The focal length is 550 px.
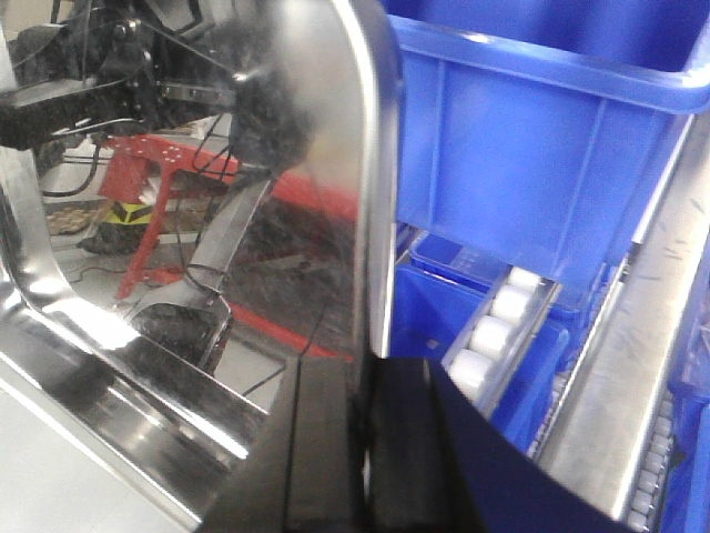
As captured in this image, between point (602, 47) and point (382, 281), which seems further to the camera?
point (602, 47)

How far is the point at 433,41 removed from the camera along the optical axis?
334 mm

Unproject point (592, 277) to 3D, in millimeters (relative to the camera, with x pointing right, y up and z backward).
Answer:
(171, -20, -396)

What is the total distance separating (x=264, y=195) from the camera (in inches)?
6.55

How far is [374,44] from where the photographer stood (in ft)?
0.302

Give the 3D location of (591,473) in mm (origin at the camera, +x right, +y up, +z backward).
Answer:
(116, -111, -273)

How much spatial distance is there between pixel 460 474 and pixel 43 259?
0.303 metres

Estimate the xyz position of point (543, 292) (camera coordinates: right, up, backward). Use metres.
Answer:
(0.152, -0.036, -0.446)

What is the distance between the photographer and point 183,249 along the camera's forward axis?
22.7cm

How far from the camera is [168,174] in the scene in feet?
0.683

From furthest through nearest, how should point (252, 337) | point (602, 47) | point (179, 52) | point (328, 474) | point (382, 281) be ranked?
point (602, 47) → point (252, 337) → point (179, 52) → point (382, 281) → point (328, 474)

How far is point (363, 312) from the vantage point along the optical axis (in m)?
0.108

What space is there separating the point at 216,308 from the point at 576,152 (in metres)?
0.236

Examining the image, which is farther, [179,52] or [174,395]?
[174,395]

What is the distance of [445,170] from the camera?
0.402 metres

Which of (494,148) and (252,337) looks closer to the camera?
(252,337)

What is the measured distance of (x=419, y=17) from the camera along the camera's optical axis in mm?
636

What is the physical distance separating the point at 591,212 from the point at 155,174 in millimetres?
275

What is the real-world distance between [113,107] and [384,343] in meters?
0.198

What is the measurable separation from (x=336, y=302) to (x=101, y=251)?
0.180 metres

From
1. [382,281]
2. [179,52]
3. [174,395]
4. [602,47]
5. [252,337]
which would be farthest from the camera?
[602,47]

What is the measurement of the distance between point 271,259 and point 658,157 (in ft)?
0.797

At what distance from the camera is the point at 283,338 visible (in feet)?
0.672
